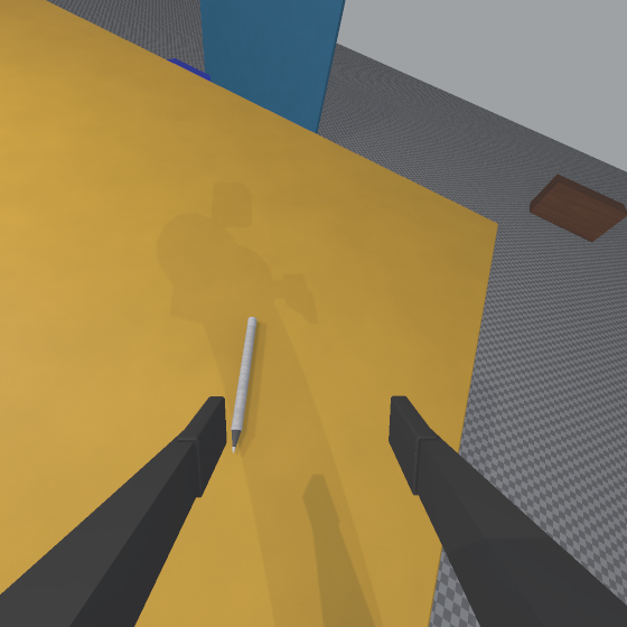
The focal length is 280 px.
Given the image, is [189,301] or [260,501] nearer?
[260,501]

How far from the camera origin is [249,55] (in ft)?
5.215

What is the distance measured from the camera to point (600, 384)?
1230 mm

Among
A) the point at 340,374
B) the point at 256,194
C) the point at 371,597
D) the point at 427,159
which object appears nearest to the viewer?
the point at 371,597

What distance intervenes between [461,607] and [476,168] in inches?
104.64

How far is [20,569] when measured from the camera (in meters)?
0.135

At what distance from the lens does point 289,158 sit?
1.330ft

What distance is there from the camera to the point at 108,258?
24.4cm

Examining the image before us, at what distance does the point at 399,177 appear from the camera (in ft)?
1.462

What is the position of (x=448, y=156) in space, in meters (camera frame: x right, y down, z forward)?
(1.102, -1.285, 2.311)

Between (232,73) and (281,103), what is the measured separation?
356 mm

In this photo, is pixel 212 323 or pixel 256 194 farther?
pixel 256 194

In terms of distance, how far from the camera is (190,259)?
263 millimetres

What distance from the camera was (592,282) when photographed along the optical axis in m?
1.690

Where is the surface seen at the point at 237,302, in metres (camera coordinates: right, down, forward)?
(-0.066, -0.009, 0.247)

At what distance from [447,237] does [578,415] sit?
4.049 feet

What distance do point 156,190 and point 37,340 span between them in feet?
0.620
